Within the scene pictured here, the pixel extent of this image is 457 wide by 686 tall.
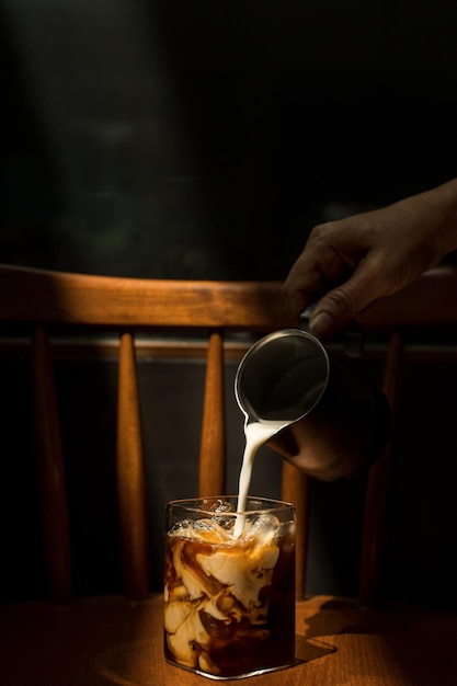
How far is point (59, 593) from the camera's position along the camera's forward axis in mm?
785

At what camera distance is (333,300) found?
64 cm

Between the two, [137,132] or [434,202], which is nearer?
[434,202]

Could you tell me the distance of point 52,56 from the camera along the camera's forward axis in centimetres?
108

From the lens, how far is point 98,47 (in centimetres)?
109

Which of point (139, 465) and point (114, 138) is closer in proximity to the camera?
point (139, 465)

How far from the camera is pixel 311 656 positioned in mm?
613

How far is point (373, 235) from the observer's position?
2.33 ft

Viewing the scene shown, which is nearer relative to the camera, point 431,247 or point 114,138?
point 431,247

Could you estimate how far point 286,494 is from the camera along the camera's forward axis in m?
0.83

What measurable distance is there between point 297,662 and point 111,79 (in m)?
0.79

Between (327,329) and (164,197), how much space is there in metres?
0.51

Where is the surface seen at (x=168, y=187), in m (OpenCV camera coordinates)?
(-0.08, -0.21, 1.08)

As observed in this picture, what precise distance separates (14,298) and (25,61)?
1.41 ft

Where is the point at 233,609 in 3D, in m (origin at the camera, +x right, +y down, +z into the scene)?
(0.00, 0.18, 0.55)

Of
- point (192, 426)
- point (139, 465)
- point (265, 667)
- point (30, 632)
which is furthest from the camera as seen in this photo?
point (192, 426)

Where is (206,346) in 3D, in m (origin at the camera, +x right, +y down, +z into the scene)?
(-0.03, 0.01, 1.07)

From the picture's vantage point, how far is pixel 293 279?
719 mm

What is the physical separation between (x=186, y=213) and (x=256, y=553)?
61 centimetres

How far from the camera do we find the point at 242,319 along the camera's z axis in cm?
85

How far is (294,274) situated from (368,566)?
12.1 inches

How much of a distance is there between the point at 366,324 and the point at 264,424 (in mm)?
271

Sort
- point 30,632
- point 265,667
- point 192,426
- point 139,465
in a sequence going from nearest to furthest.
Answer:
point 265,667 → point 30,632 → point 139,465 → point 192,426
